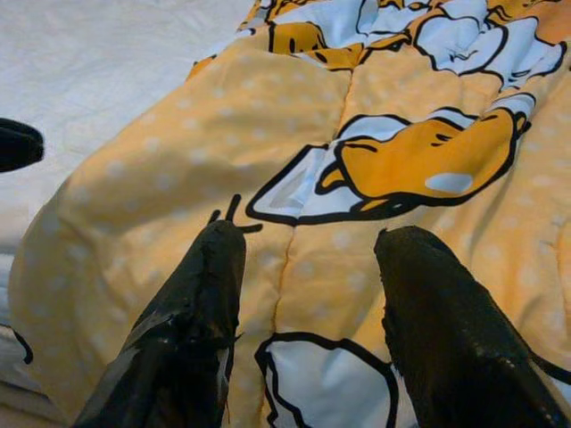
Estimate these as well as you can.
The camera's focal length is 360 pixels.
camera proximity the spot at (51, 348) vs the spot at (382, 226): the spot at (382, 226)
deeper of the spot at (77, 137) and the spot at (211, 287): the spot at (77, 137)
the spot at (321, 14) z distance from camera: 44 cm
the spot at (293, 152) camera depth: 25 cm
